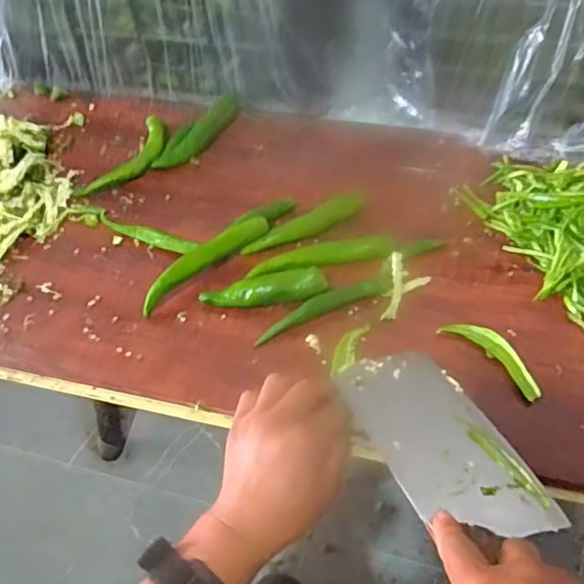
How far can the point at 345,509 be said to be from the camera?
106.6 cm

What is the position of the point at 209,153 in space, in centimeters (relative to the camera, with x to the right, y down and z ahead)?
(-9.3, -15.5, 66.3)

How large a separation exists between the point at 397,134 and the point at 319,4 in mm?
162

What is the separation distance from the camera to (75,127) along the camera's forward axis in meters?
0.712

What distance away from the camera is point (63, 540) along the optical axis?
1.129 meters

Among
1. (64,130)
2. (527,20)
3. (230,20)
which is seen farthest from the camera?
(64,130)

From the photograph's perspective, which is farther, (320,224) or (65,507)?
(65,507)

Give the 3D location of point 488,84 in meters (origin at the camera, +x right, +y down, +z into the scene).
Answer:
(0.204, -0.214, 0.611)

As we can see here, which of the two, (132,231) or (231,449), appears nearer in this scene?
(231,449)

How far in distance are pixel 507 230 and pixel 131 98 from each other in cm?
48.1

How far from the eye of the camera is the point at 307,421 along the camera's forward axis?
40.4 centimetres

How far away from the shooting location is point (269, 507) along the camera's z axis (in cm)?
38.2

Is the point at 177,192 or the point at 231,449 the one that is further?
the point at 177,192

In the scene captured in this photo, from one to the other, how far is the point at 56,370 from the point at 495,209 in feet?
1.424

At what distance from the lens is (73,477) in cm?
119.0

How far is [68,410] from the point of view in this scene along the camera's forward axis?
1251 mm

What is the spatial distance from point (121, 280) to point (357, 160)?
0.287m

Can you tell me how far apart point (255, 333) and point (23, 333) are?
0.209 meters

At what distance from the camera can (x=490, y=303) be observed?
1.681ft

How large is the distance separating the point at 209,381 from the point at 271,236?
15.5cm

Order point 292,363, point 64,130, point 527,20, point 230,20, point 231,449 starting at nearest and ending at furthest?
point 231,449
point 292,363
point 527,20
point 230,20
point 64,130

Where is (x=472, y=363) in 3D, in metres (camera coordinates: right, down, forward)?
(0.148, 0.058, 0.474)

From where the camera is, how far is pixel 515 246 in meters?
0.545
